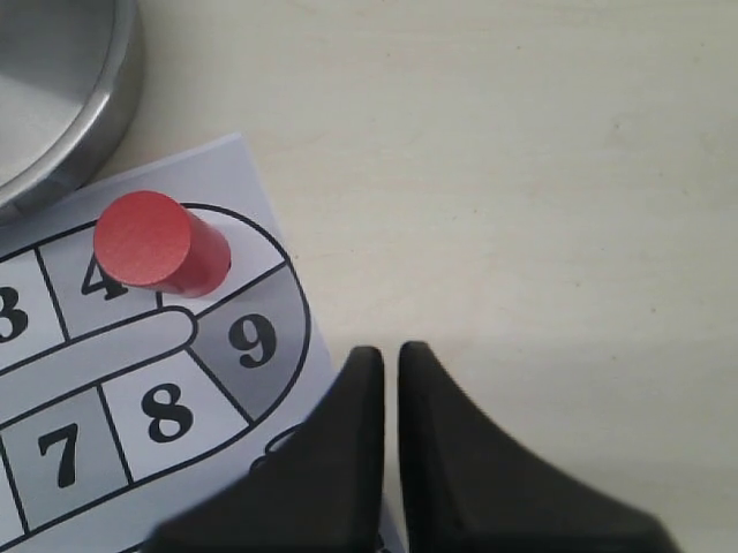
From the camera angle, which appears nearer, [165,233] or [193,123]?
[165,233]

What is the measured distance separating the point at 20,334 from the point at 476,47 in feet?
0.79

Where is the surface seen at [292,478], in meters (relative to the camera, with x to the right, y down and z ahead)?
(-0.009, 0.027, 0.068)

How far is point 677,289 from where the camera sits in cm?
24.9

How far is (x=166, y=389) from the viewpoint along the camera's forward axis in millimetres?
243

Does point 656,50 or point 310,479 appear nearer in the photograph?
point 310,479

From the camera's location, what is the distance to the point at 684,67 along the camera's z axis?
0.27 m

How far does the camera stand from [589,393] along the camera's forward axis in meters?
0.24

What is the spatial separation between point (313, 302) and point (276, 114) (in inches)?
3.50

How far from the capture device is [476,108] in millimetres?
263

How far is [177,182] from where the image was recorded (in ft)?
0.85

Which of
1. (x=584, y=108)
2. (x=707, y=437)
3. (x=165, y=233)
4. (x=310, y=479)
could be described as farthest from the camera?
(x=584, y=108)

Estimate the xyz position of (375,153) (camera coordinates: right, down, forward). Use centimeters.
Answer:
(0.3, -4.6, 26.0)

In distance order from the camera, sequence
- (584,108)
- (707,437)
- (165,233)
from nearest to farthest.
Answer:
(165,233) < (707,437) < (584,108)

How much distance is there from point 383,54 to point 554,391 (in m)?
0.17

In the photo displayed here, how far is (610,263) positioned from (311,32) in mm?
173

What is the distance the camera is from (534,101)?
263 millimetres

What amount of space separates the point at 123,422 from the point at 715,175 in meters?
0.28

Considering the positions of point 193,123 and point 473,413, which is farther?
point 193,123

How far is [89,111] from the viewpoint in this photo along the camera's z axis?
216 mm

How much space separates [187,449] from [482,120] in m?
0.19

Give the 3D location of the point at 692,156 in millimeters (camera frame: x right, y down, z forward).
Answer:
(146, -44, 258)

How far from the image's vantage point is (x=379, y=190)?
0.26 meters
